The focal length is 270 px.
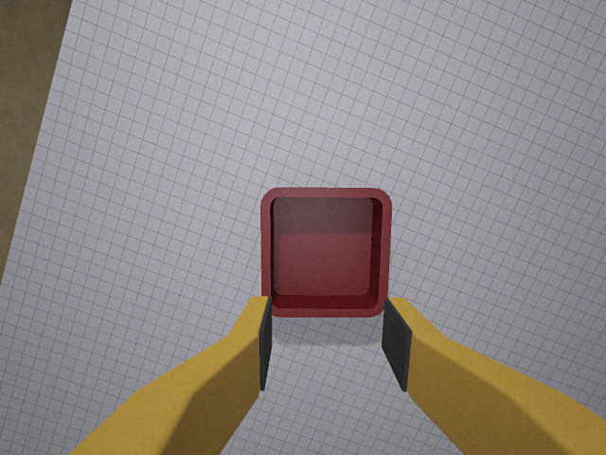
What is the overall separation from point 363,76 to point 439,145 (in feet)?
0.272

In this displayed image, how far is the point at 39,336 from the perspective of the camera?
236 mm

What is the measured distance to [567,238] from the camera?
0.750 ft

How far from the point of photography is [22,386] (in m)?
0.242

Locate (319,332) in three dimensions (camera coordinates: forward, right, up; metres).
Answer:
(0.238, 0.015, -0.093)

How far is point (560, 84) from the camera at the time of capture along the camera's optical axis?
0.212 meters

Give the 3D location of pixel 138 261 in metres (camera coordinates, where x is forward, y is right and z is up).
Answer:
(0.228, -0.140, -0.029)

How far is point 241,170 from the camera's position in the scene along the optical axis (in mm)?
219

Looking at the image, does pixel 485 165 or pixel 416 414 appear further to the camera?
pixel 416 414

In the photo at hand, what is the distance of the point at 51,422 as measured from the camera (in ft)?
0.812

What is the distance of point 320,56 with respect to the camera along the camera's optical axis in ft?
0.682

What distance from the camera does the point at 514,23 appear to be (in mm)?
206

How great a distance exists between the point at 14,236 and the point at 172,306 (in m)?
0.143

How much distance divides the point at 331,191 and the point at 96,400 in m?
0.285

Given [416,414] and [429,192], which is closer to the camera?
[429,192]

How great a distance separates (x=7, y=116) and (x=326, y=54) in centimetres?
145.3
